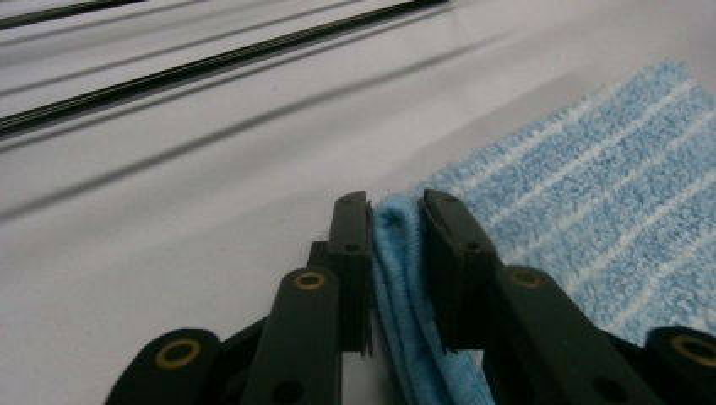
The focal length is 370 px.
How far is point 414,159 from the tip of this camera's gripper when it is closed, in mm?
27

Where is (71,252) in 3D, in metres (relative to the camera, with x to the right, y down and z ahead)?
(-0.074, 0.013, 0.094)

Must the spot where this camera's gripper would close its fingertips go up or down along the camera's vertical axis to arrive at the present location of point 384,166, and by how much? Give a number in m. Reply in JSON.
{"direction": "up", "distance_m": 0.019}

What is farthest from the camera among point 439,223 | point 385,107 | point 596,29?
point 596,29

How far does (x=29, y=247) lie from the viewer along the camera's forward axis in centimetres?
9.2

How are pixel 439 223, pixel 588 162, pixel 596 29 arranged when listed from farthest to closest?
pixel 596 29 > pixel 588 162 > pixel 439 223

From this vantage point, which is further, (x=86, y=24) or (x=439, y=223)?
(x=86, y=24)

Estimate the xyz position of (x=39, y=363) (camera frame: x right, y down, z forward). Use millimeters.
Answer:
(-73, 37, 84)

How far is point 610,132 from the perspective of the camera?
0.116 meters

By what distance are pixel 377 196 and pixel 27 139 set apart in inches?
3.99

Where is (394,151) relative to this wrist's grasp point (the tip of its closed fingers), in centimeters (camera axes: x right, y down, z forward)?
(0.2, -2.4, 1.3)

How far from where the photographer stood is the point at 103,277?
0.305ft

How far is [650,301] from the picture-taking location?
0.094 metres

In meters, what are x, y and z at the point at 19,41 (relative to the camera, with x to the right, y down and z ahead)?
(-0.104, -0.049, 0.112)

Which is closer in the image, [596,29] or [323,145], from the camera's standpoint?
[323,145]

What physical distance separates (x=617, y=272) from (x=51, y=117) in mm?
164

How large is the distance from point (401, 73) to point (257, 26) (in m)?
0.056

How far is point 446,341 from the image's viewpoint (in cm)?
7.4

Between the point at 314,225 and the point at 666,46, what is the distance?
0.659 ft

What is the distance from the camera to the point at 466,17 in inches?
6.24

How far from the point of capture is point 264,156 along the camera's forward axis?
11.5cm

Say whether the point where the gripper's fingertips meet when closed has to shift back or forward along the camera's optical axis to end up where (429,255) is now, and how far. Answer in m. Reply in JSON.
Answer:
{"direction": "back", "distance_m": 0.028}

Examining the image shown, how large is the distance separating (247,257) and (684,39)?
0.238m

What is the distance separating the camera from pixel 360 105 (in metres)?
0.130

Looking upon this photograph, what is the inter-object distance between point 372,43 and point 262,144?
0.062 m

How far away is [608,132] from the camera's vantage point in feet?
0.382

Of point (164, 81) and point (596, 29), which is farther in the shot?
point (596, 29)
